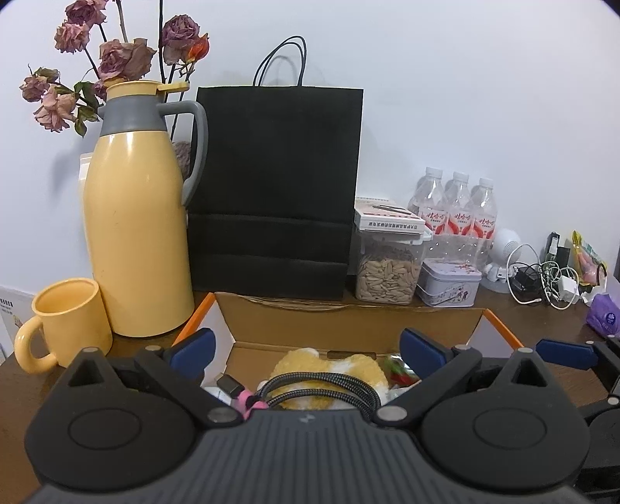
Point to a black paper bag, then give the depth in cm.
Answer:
[275,186], 41.4 cm

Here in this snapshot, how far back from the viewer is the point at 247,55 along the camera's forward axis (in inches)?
16.96

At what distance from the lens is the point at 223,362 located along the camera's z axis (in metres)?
0.291

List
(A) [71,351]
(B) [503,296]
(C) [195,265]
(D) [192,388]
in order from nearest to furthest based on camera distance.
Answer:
(D) [192,388] → (A) [71,351] → (C) [195,265] → (B) [503,296]

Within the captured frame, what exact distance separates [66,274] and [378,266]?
0.756 m

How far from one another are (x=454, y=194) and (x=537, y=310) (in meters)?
0.300

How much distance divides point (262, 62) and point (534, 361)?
0.560m

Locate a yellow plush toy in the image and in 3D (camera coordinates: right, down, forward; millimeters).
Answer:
(329, 368), at (18, 92, 229)

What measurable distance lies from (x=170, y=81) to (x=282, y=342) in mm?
386

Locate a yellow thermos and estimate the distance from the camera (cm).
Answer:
(136, 209), 27.4 cm

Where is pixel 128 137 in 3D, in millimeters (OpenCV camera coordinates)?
(-201, -135, 258)

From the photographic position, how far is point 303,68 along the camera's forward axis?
0.418 metres

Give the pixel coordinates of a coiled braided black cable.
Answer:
(322,388)

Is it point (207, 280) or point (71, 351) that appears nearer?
point (71, 351)

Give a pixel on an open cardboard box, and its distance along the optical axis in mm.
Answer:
(349, 322), 313 mm

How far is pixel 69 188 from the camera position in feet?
1.621

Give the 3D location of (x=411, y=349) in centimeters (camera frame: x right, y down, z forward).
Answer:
(4.7, 4.2, 12.3)

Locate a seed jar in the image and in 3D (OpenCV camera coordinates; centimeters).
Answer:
(388,271), at (12.3, 2.0, 43.8)

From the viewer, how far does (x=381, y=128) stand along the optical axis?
486mm

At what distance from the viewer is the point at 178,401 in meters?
0.063

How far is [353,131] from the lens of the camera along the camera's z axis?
14.82 inches

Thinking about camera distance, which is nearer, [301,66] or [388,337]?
[388,337]

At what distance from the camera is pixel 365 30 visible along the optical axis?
414 millimetres
